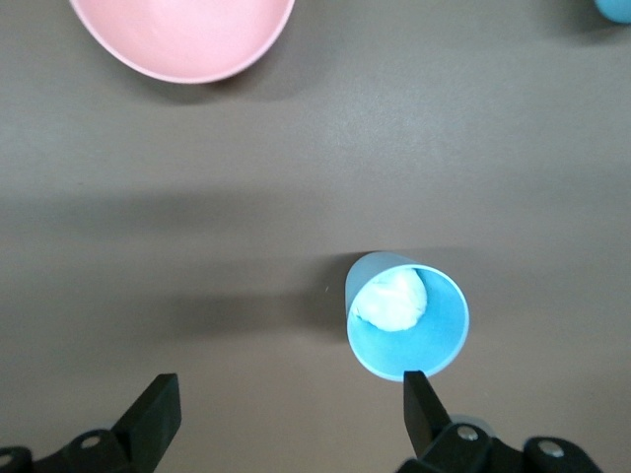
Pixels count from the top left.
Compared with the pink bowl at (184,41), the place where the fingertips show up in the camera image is lower.
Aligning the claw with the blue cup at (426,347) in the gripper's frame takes 8.6 cm to the right and 2.7 cm down.
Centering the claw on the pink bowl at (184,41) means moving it 7.7 cm to the left and 18.0 cm up.
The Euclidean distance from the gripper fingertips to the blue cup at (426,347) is 13.1 cm.
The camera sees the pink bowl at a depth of 25.4 cm.
